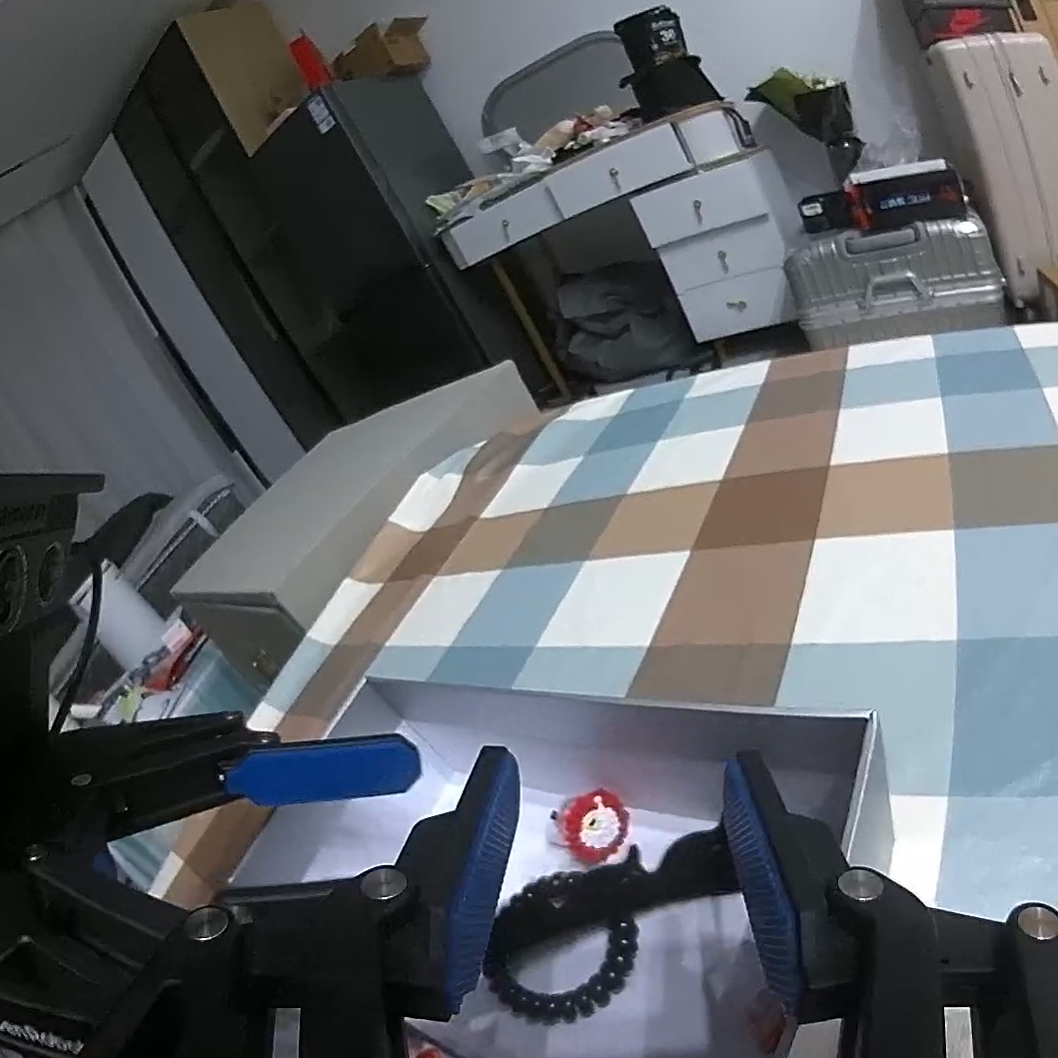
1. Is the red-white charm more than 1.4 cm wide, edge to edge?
yes
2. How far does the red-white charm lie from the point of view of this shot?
The z-distance from the camera to the red-white charm is 18.7 cm.
